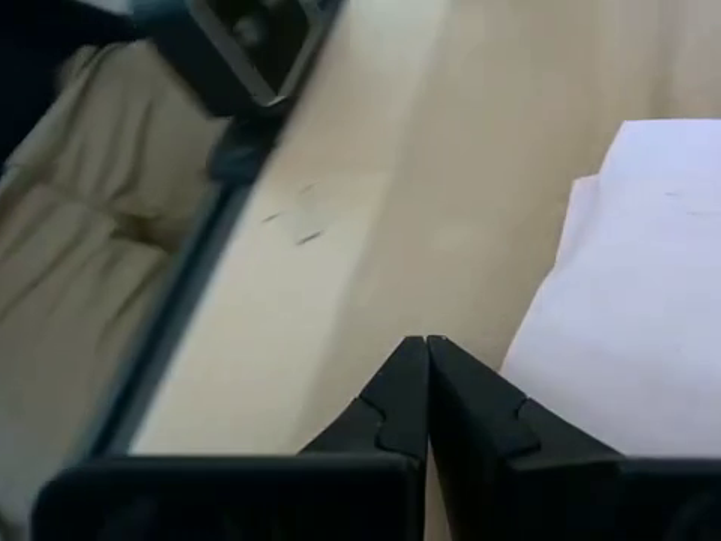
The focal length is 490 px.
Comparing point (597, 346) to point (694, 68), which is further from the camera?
point (694, 68)

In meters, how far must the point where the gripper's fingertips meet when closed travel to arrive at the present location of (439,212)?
0.038

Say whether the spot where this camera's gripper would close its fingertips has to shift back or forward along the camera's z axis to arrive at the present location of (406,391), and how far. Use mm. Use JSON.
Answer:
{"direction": "back", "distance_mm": 33}

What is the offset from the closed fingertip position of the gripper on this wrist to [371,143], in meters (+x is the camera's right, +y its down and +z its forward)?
(-0.011, -0.056, 0.033)

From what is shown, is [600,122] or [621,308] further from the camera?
[600,122]

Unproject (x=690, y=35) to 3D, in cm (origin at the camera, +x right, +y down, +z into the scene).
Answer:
(8.6, -6.1, 12.2)

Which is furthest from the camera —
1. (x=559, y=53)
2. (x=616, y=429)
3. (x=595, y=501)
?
(x=559, y=53)

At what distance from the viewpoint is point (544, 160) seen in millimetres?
122

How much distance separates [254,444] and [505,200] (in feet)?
0.281

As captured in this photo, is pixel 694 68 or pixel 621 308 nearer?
pixel 621 308

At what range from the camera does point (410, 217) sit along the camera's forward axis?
0.419 feet

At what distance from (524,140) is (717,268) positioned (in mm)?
54

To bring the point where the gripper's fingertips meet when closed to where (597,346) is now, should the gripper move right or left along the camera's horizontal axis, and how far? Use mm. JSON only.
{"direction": "right", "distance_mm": 34}

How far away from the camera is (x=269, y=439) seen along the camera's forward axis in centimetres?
11.5

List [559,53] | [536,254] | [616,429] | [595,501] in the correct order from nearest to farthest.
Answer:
[595,501] → [616,429] → [536,254] → [559,53]

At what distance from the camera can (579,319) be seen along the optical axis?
100 mm

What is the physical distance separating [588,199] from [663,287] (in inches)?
1.06

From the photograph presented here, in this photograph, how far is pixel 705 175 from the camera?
0.103 metres

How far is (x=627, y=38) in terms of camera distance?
0.128 meters

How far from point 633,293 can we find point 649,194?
0.079 ft

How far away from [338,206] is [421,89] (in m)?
0.044

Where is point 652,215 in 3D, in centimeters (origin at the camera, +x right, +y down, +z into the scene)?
(6.4, -1.2, 10.3)

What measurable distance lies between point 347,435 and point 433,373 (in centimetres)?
2.8

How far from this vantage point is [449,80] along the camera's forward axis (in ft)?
0.466

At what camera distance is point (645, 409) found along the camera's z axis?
0.294 ft

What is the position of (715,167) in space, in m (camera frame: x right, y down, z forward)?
(0.078, -0.023, 0.103)

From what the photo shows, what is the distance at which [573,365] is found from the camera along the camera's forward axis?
0.097 meters
